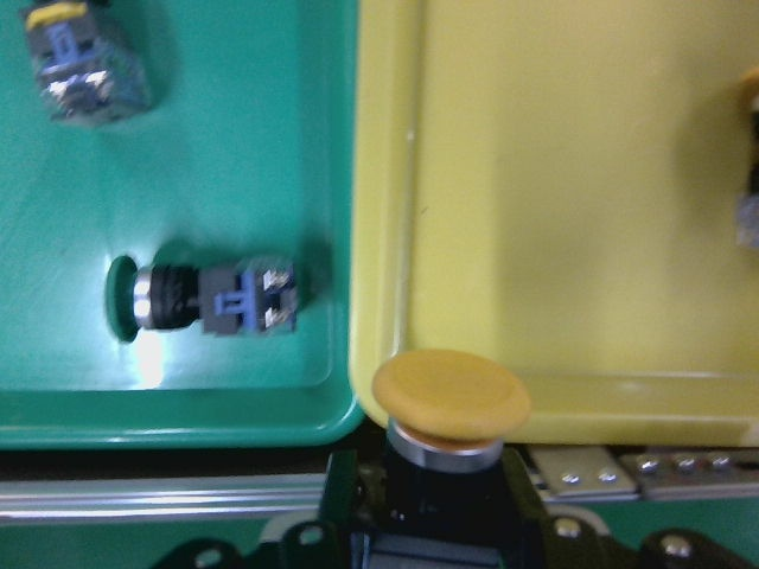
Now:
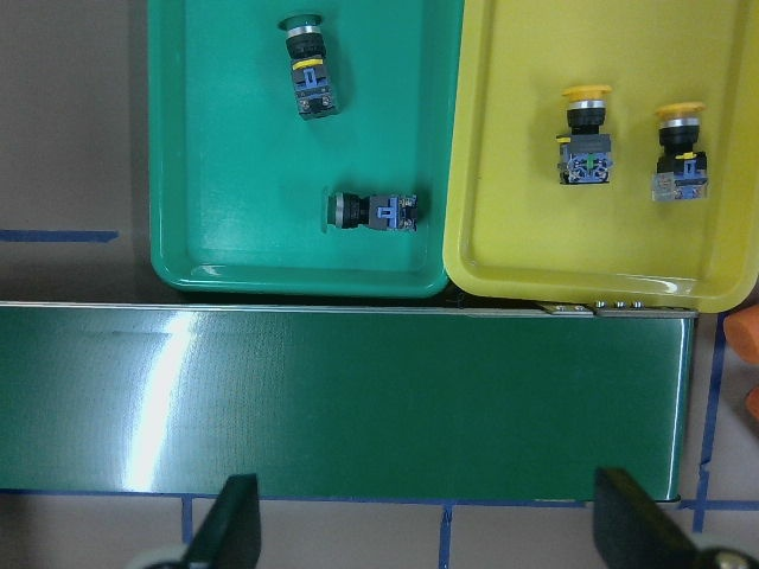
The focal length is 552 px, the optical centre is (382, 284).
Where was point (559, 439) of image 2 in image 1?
out of view
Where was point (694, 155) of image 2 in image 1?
out of view
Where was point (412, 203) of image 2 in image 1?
[287, 279]
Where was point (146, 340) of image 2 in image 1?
out of view
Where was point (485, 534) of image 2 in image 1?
out of view
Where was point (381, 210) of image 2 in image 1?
[222, 299]
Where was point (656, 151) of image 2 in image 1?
[744, 153]
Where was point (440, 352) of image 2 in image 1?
out of view
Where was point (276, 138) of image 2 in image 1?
[44, 162]
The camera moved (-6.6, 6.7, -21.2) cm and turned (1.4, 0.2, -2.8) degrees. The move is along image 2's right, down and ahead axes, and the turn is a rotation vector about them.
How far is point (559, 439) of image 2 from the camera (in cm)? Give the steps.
Same point in image 1: out of view, so can't triangulate
Estimated depth ≈ 43.2 cm
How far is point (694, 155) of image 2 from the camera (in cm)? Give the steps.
Same point in image 1: out of view, so can't triangulate
Estimated depth ≈ 43.6 cm
